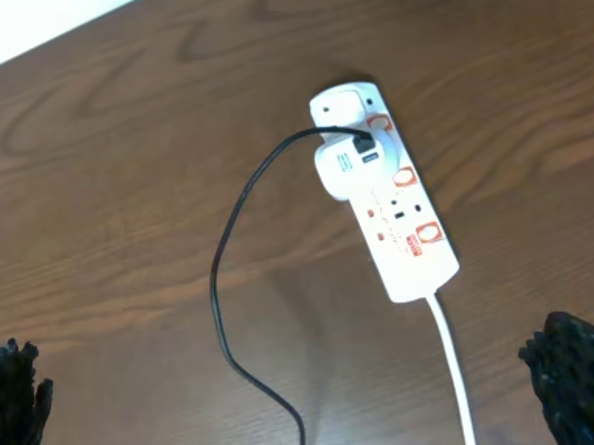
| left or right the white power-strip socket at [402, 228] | Right |
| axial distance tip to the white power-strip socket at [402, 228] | 32cm |
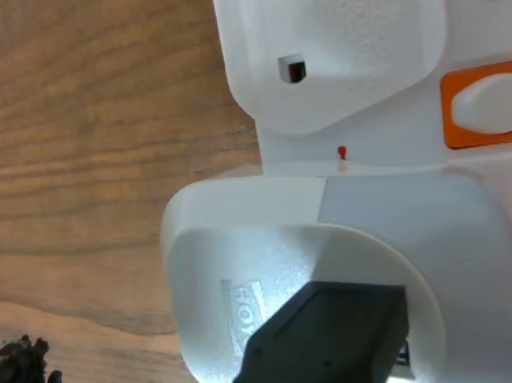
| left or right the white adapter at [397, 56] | Right |
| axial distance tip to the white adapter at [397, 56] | 2cm |
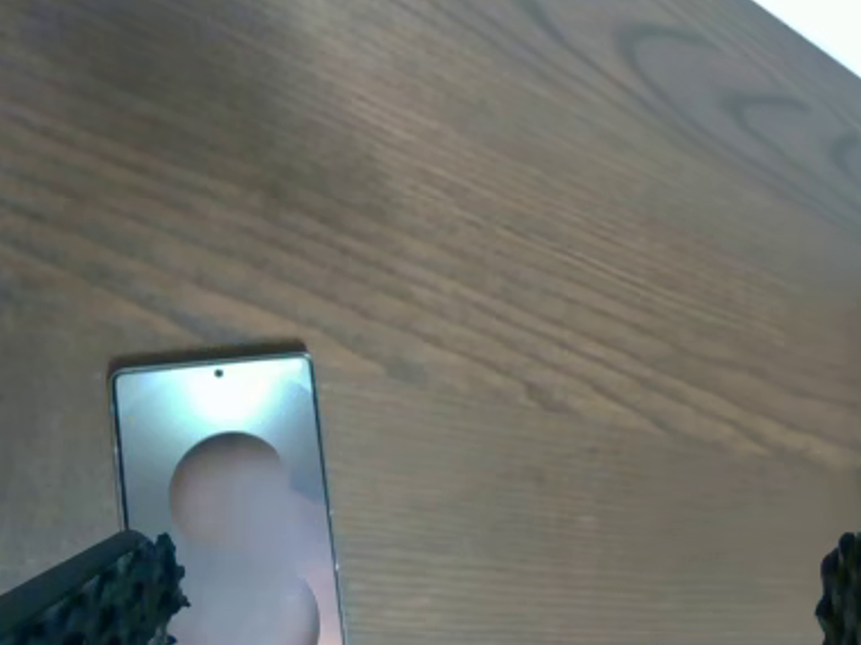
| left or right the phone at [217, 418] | Left |
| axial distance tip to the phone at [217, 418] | 17cm |
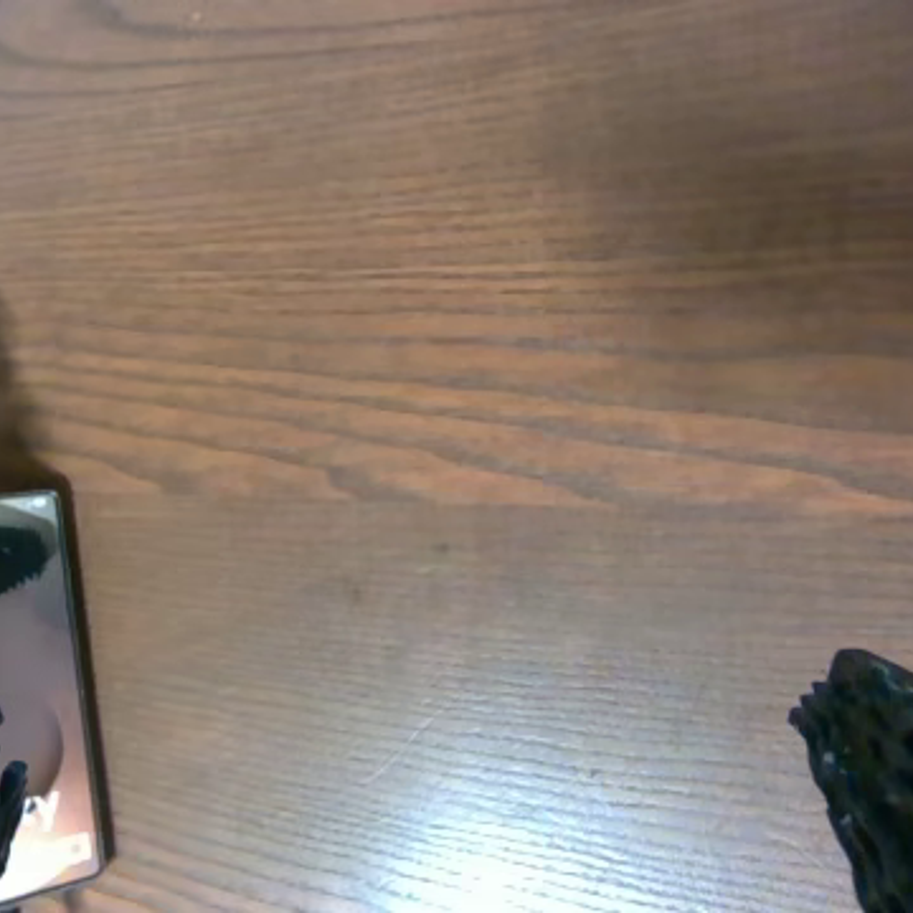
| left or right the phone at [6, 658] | Left |
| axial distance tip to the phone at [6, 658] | 22cm |
